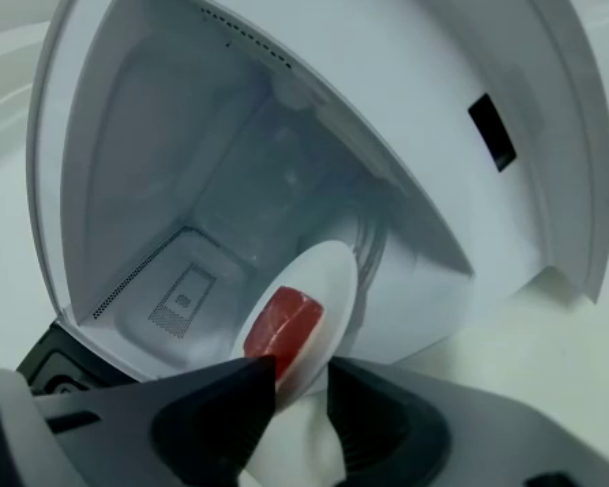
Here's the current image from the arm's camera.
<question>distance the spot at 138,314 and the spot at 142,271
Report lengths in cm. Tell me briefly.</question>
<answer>Approximately 7.1 centimetres.</answer>
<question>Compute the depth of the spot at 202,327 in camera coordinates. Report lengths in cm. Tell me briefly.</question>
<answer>About 27.3 centimetres.</answer>
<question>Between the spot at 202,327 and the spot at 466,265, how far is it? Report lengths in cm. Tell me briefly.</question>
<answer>Roughly 31.9 centimetres.</answer>
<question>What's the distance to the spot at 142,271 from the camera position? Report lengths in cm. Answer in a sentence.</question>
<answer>The depth is 25.9 centimetres.</answer>
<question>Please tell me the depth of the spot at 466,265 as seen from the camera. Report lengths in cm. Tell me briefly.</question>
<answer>Approximately 7.3 centimetres.</answer>
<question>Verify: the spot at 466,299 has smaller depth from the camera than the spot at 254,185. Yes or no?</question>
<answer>yes</answer>
